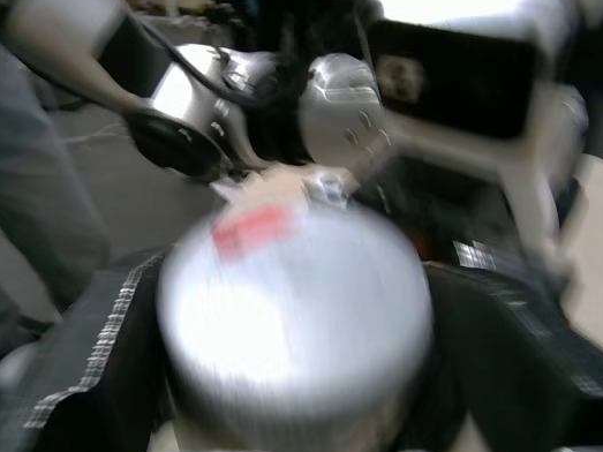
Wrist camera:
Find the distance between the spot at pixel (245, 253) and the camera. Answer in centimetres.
~8.4 centimetres.
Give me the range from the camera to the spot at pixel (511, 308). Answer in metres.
~0.074 metres.
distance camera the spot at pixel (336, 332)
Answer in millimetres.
~75 millimetres.
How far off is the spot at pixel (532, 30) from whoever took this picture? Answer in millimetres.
~94 millimetres.
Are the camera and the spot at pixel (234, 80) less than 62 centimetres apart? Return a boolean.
True
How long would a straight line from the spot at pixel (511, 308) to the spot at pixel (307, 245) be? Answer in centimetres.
~3.6 centimetres.
